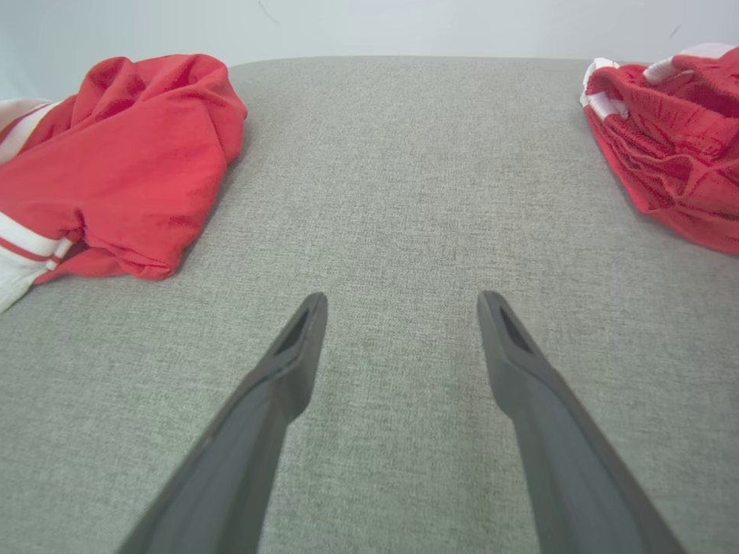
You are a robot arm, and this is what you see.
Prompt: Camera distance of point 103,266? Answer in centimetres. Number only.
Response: 19.4

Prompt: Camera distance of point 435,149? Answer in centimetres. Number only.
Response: 23.7

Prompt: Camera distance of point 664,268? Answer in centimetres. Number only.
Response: 15.8

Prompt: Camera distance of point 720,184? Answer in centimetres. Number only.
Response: 14.6

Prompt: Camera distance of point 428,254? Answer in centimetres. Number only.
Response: 18.2

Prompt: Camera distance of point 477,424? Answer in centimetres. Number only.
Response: 13.4

